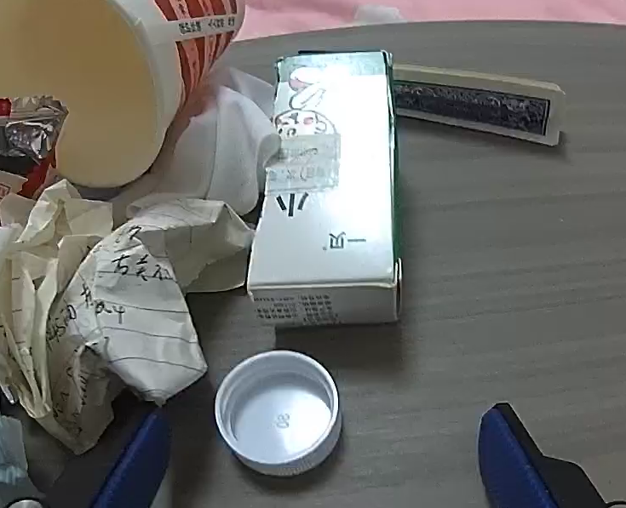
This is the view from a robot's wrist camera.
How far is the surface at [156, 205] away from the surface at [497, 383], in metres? Around 0.105 metres, point to point.
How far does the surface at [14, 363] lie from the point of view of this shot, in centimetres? Roughly 11.9 centimetres from the viewpoint.
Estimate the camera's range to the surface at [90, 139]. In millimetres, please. That's 141 millimetres.
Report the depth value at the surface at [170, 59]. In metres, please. Around 0.130 metres.
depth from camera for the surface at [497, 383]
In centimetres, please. The depth is 12.9 centimetres.
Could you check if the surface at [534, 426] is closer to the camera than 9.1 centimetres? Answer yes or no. No.
